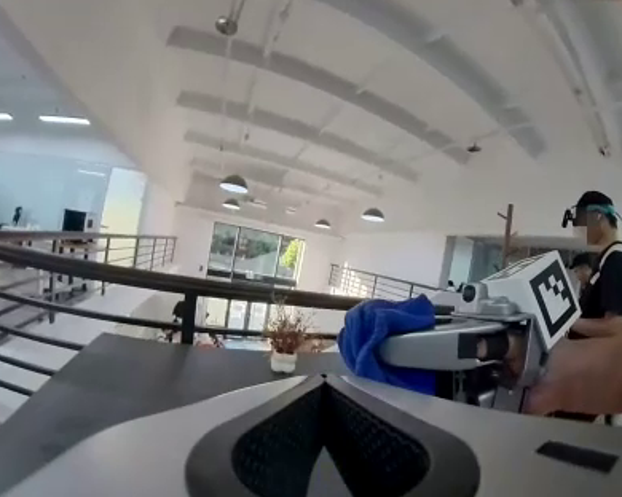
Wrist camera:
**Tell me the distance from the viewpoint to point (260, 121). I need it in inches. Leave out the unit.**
165.2

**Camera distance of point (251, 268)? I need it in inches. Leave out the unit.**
256.2

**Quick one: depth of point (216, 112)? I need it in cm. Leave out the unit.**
394.5

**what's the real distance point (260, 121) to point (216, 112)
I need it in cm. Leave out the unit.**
83.6

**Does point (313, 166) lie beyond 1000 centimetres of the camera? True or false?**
false

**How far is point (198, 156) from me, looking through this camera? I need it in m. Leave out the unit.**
5.670

